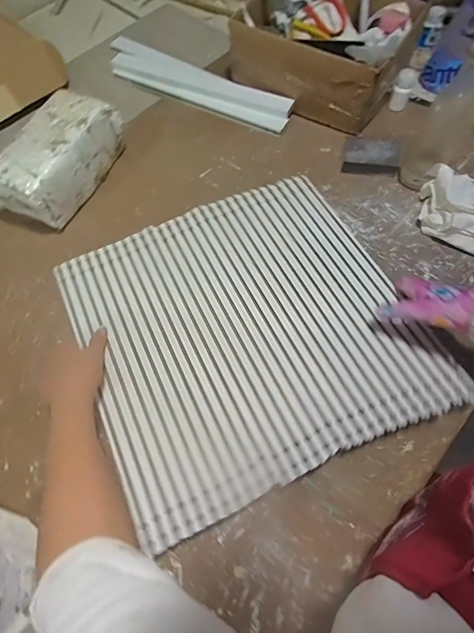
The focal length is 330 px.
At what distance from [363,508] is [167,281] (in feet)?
1.339

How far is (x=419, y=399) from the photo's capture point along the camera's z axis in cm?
41.6

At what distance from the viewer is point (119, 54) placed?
0.779 m

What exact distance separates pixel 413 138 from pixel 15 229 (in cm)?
76.7

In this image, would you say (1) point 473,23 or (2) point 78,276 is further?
(1) point 473,23

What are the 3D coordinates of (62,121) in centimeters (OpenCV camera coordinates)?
(-29.8, -33.2, 57.4)

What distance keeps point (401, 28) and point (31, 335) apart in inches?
34.65

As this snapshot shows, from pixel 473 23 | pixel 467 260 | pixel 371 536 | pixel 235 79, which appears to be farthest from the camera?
pixel 235 79

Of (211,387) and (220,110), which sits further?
(220,110)

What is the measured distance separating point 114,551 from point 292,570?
0.811 feet

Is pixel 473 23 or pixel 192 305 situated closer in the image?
pixel 192 305

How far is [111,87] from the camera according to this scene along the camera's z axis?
2.538 feet

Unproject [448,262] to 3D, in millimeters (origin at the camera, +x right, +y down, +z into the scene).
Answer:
(346, -88, 534)

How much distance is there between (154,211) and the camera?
0.625 m

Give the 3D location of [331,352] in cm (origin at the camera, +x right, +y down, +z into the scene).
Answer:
(13.0, 4.9, 45.2)

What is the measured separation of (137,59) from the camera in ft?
2.575

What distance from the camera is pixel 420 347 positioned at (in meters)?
0.443

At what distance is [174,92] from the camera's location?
747 millimetres

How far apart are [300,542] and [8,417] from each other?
43.5cm

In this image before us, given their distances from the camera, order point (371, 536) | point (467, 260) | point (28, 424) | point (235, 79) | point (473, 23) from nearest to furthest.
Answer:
point (371, 536) < point (28, 424) < point (467, 260) < point (473, 23) < point (235, 79)

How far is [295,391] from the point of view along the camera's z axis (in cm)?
43.3

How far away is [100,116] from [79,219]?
18.4 cm

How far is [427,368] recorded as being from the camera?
0.432 meters
